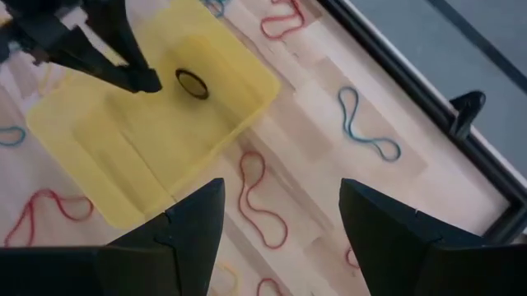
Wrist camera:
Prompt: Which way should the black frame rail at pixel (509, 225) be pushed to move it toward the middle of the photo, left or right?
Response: left

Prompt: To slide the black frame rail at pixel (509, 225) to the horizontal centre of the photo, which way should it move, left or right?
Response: left

